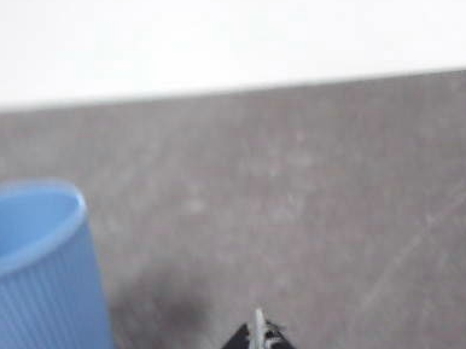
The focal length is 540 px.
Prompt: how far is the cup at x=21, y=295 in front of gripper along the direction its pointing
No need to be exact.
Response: Around 9 cm forward.

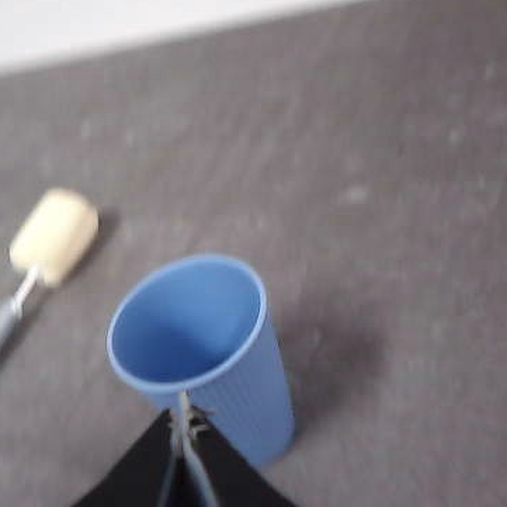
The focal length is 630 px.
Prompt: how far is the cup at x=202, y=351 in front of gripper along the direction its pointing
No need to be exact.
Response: Around 22 cm forward.

